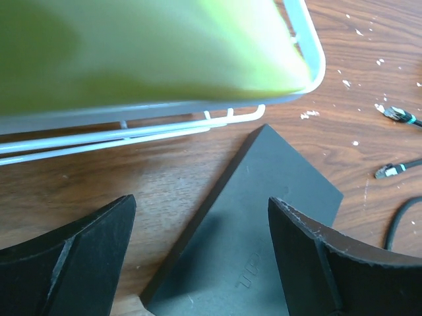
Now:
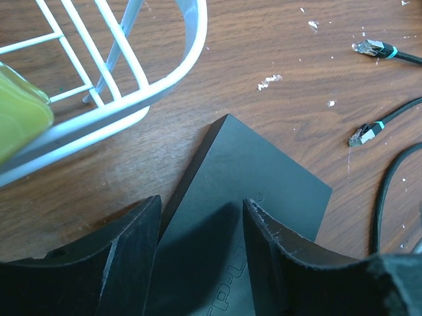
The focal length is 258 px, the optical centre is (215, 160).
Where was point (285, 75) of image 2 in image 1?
[321, 113]
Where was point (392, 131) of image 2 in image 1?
[405, 179]
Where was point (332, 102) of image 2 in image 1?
[356, 142]
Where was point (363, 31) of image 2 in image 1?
[385, 97]
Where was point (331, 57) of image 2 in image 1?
[358, 109]
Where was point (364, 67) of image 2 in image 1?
[384, 123]
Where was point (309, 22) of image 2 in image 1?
[343, 81]
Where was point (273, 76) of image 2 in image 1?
[313, 112]
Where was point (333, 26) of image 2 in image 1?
[361, 88]
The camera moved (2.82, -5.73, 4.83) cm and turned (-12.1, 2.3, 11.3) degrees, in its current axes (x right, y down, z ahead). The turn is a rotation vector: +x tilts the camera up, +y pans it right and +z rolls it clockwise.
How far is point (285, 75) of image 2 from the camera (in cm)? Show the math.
Match in image 1: (321, 113)
Lens distortion: small
Without the rotation = (321, 113) rotated by (12.1, -2.3, -11.3) degrees = (299, 34)
Parallax in y = 34 - 75 = -41 px
Pixels from centre = 34 - 160 = -126 px
Depth = (focal length * move down - pixels from centre * move ahead) / parallax = (258 * (-5.73) - (-126) * 4.83) / (-41) = (-1478.34 - (-608.58)) / (-41) = -869.76 / (-41) = 21.2 cm
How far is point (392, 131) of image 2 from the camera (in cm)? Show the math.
Match in image 1: (405, 179)
Lens distortion: small
Without the rotation = (405, 179) rotated by (12.1, -2.3, -11.3) degrees = (388, 88)
Parallax in y = 88 - 131 = -43 px
Pixels from centre = 88 - 160 = -72 px
Depth = (focal length * move down - pixels from centre * move ahead) / parallax = (258 * (-5.73) - (-72) * 4.83) / (-43) = (-1478.34 - (-347.76)) / (-43) = -1130.58 / (-43) = 26.3 cm
